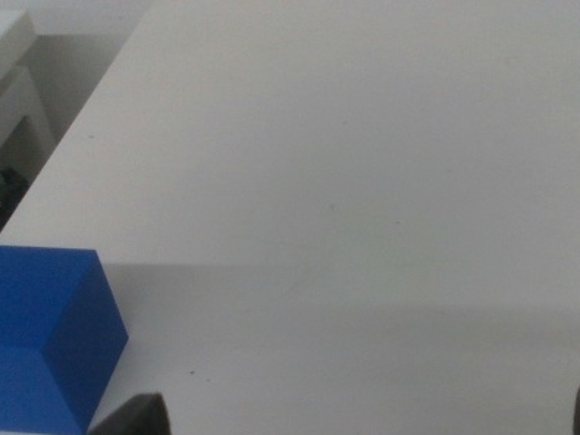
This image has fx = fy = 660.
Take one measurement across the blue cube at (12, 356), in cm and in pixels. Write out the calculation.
Physical size ≈ 6.5 cm
Edge pixels: (8, 430), (18, 248)
Size in pixels = √((18 − 8)² + (430 − 248)²) = 182 px
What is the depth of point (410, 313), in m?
0.282
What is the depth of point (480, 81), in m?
0.446
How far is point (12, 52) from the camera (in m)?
0.516
